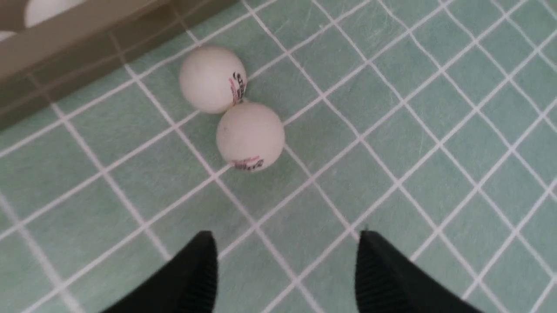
[request] Quick one: depth of the ball at (213, 79)? Give it in centimeters. Number only.
[reply] 22.3
[request] What does the ball at (213, 79) measure across? Give it in centimeters. Number only.
[reply] 4.0
